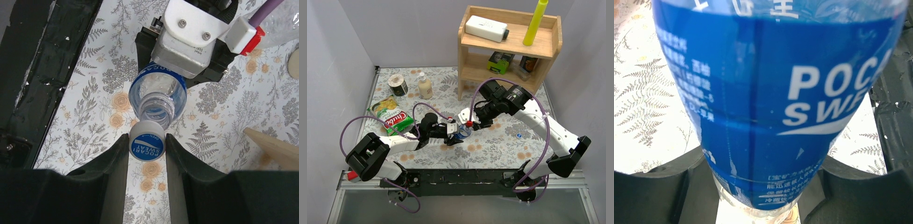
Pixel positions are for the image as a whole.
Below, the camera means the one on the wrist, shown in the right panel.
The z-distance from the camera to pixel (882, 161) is 0.210 m.
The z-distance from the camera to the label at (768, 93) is 0.044 m.
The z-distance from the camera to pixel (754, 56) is 0.040 m.
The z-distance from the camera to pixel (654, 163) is 0.239 m.
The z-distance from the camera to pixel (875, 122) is 0.232 m.
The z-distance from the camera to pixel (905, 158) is 0.211 m.
